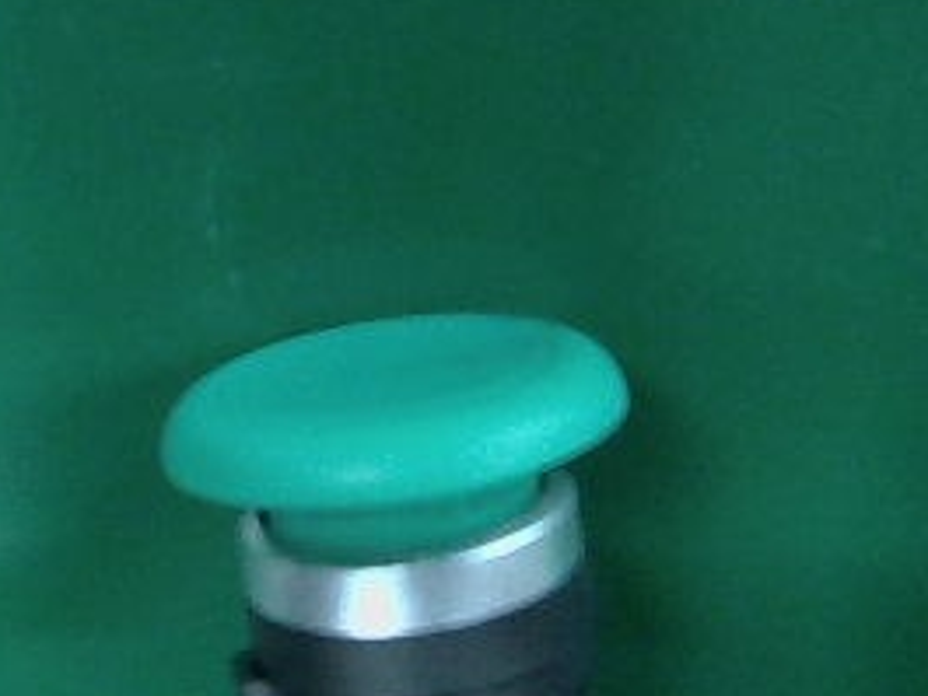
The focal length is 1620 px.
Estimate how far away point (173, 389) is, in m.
0.15
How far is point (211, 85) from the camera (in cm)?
14.5
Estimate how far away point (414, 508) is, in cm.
13.7
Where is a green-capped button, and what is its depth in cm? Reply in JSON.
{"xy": [397, 438], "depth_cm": 13.5}
